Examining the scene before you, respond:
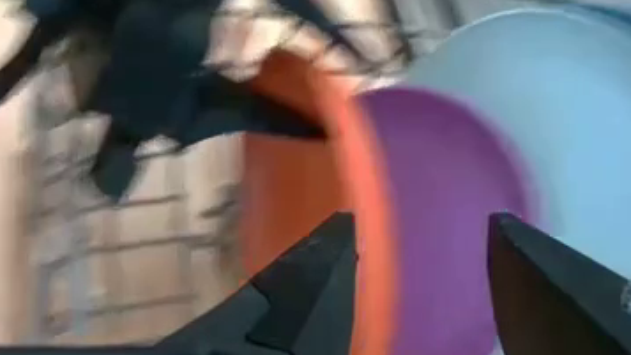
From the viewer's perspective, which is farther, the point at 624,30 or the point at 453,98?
the point at 453,98

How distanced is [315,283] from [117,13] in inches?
7.12

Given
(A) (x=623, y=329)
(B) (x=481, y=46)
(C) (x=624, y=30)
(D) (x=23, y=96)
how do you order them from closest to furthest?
(A) (x=623, y=329) < (C) (x=624, y=30) < (B) (x=481, y=46) < (D) (x=23, y=96)

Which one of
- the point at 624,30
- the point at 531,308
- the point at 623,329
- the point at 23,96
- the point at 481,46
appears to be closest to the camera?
the point at 623,329

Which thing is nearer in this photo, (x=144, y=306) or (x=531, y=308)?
(x=531, y=308)

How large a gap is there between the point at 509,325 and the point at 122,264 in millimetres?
363

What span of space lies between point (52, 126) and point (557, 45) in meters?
0.362

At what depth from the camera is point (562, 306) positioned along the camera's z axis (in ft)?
0.235

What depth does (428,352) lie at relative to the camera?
1.079 feet

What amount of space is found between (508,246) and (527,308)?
0.036 feet

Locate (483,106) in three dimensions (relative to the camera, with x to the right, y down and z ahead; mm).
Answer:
(110, -46, 362)

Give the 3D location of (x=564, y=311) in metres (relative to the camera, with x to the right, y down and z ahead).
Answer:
(0.032, 0.017, 0.072)

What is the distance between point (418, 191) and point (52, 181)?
258 millimetres

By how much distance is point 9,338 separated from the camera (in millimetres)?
369

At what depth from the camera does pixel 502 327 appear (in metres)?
0.094

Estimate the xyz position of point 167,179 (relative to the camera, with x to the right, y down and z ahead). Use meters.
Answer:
(-0.112, 0.000, 0.452)

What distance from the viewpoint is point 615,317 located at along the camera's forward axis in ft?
0.210

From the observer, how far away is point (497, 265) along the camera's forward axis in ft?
0.317

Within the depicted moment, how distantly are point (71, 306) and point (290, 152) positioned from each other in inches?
7.06

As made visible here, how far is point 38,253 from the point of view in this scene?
1.301 ft

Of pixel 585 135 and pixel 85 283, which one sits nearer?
pixel 585 135

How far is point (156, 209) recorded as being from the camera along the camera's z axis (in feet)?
1.441

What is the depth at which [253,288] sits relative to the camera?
0.073m
